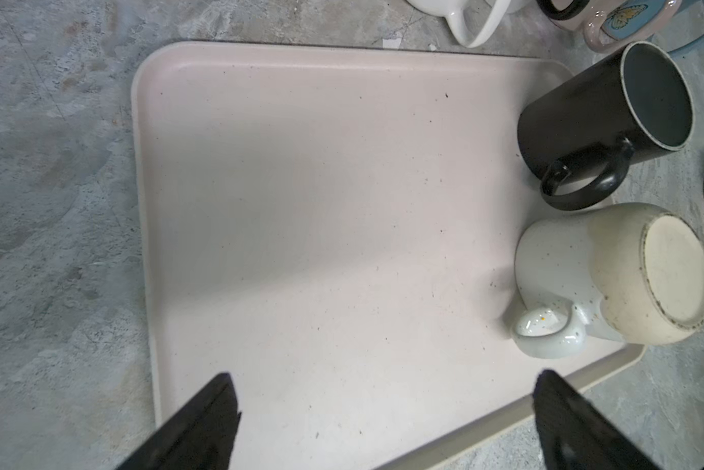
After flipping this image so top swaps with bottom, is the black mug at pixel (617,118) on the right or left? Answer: right
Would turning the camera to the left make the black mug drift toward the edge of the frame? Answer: yes
